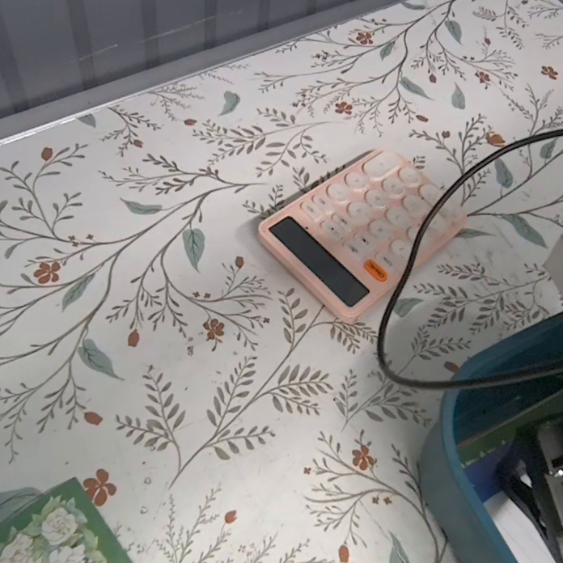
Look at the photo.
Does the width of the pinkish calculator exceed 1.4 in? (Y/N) Y
